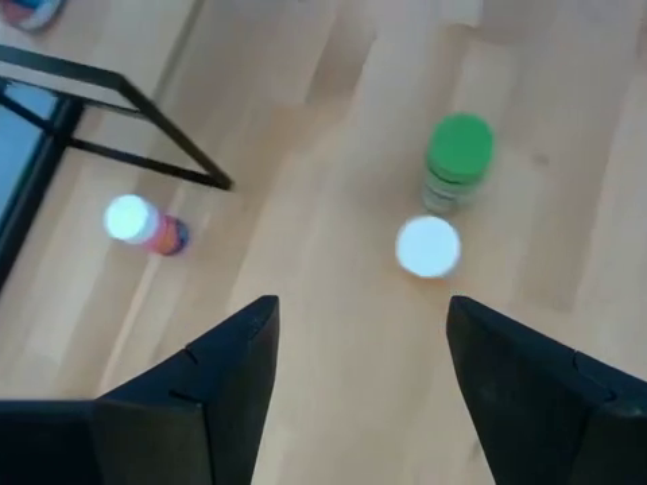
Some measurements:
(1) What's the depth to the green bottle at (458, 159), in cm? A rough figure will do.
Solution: 31
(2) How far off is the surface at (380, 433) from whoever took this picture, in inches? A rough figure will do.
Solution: 15
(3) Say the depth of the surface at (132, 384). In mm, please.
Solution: 65
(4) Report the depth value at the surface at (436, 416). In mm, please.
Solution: 372
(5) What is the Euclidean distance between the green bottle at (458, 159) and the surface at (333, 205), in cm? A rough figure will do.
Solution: 14
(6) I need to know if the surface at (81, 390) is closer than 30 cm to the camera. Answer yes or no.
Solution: No
